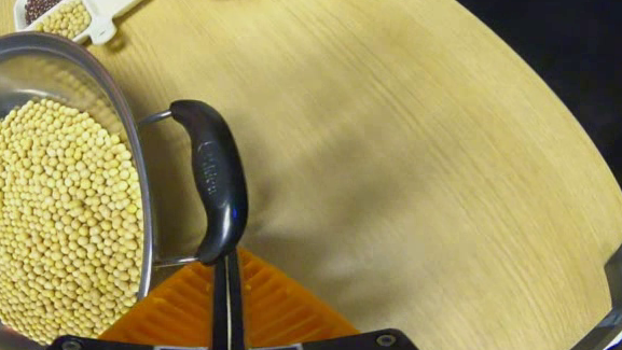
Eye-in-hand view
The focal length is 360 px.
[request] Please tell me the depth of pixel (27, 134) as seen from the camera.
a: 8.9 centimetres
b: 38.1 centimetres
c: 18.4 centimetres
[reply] c: 18.4 centimetres
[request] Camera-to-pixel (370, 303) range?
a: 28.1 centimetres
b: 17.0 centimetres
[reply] b: 17.0 centimetres
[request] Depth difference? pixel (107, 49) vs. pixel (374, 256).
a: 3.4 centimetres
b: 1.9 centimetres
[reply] a: 3.4 centimetres
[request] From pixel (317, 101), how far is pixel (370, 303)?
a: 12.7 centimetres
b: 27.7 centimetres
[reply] a: 12.7 centimetres
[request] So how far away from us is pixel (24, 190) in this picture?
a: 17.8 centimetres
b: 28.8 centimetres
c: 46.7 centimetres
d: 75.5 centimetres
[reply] a: 17.8 centimetres
